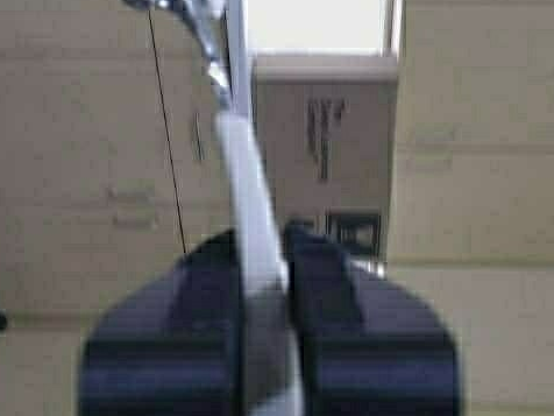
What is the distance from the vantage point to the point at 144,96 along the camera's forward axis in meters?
1.597

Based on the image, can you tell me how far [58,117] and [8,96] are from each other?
0.107 meters

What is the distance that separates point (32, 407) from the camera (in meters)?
1.815

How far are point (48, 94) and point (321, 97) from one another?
563 mm

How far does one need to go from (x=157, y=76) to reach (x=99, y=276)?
0.567 meters

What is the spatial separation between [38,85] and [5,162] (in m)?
0.212

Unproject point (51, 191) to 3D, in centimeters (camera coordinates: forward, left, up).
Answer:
(174.4, 50.4, 3.6)

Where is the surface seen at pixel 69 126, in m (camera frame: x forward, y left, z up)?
(1.649, 0.439, 0.172)

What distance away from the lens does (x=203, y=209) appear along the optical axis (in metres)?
1.739

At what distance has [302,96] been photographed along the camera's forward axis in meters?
1.595

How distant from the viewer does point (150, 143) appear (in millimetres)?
1660

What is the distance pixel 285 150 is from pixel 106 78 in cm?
39.8

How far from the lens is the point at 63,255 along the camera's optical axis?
72.75 inches

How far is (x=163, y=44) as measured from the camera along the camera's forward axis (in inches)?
60.04

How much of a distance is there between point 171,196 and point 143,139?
15.3 cm

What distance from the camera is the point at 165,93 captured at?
1.588 m

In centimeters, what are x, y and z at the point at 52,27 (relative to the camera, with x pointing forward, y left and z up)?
(152.2, 43.5, 35.0)

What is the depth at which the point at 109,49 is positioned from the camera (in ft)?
5.061
